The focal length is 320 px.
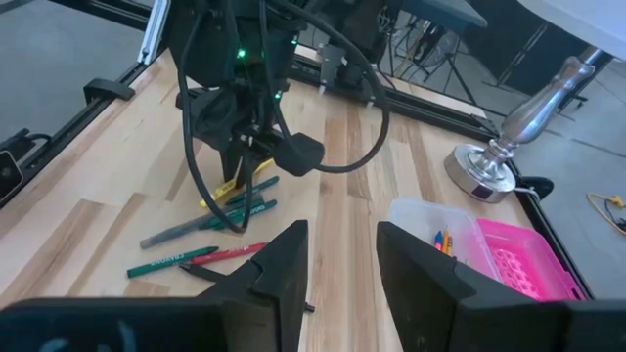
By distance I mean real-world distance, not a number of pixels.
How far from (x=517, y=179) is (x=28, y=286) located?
733mm

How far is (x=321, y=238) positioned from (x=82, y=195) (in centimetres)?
27.4

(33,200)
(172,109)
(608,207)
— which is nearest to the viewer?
(33,200)

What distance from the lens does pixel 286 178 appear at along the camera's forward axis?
1.499 feet

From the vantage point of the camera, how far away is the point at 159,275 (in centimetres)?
31.1

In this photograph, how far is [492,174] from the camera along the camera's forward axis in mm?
568

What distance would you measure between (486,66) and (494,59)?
115 mm

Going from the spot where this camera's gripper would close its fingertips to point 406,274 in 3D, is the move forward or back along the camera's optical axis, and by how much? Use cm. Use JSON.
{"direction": "back", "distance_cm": 2.9}

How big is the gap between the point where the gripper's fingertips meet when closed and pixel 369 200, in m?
0.38

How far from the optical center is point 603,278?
1.99 m

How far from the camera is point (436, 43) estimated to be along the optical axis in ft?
9.88

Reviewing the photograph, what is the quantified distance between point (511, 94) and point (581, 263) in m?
2.48

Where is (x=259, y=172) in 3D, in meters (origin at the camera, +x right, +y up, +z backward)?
(-0.077, 0.008, -0.448)

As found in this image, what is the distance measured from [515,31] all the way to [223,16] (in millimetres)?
4375

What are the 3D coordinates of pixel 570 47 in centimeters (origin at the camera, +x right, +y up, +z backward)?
(273.2, 139.3, -335.1)

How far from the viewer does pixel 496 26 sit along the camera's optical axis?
12.084 ft

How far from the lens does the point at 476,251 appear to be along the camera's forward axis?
433 mm

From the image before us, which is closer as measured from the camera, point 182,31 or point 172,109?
point 182,31

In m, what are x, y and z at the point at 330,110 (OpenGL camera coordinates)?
(0.031, 0.131, -0.621)

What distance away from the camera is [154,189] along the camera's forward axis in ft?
1.24

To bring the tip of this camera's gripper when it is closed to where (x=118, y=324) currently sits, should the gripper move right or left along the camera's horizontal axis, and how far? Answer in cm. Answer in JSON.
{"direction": "left", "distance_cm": 3.3}

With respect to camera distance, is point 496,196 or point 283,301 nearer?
point 283,301

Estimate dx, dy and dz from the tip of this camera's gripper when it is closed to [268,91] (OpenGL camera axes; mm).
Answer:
(-55, 102, -196)

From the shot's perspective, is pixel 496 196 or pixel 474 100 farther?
pixel 474 100

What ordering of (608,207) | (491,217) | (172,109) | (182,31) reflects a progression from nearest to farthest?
1. (182,31)
2. (172,109)
3. (491,217)
4. (608,207)

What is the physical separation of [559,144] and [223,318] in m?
4.17

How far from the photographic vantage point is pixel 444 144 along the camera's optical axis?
0.67 m
